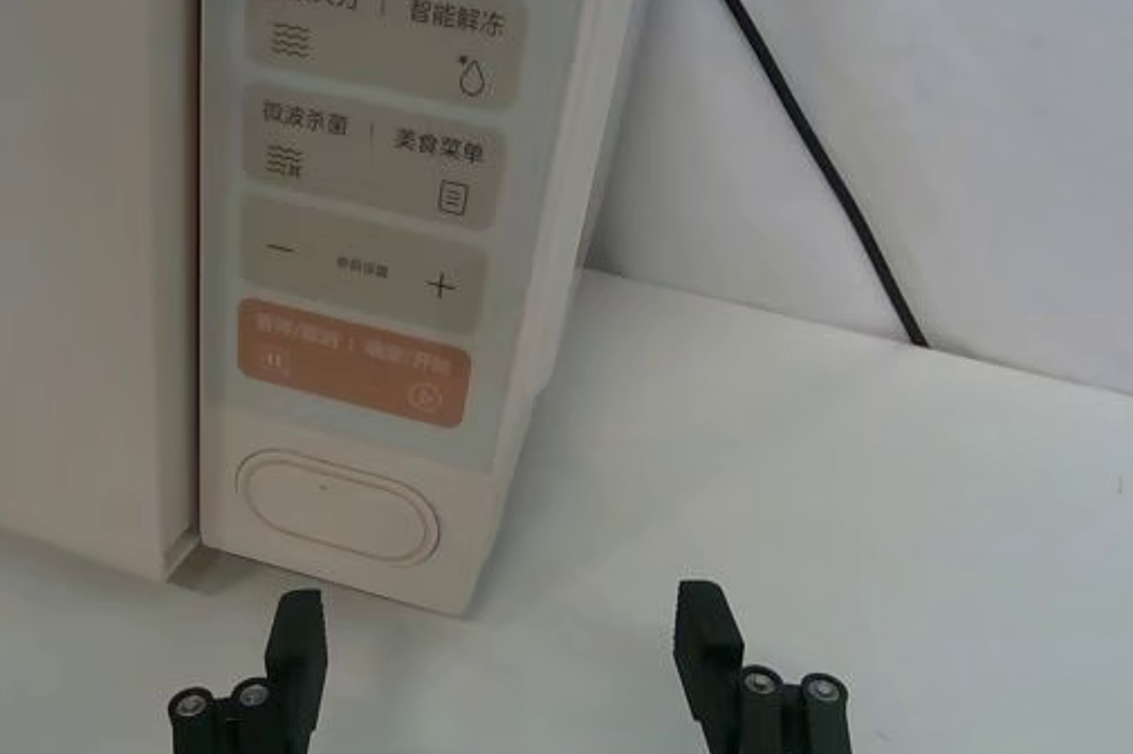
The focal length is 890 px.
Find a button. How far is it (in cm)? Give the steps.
Position in the image: (373, 517)
Edges: (239, 479), (437, 536)
Size in the image = sqrt((437 - 239)^2 + (536 - 479)^2) = 206 px
Actual size: about 5.7 cm
Distance = focal length * actual size / size in the image = 890 * 5.7 / 206 = 24.6 cm
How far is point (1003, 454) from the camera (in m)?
0.394
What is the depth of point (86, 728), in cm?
21.9
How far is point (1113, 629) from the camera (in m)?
0.301
